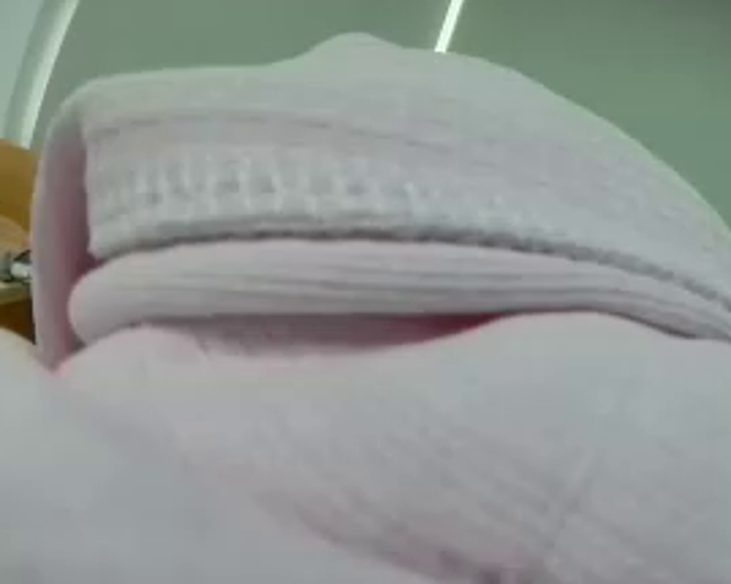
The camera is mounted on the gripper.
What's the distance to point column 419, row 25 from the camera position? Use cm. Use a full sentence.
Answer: Point column 419, row 25 sits 135 centimeters from the camera.
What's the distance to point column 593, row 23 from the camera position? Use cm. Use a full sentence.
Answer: Point column 593, row 23 sits 116 centimeters from the camera.
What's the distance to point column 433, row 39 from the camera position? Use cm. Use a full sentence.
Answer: Point column 433, row 39 sits 134 centimeters from the camera.
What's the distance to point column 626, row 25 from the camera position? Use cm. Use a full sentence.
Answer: Point column 626, row 25 sits 112 centimeters from the camera.
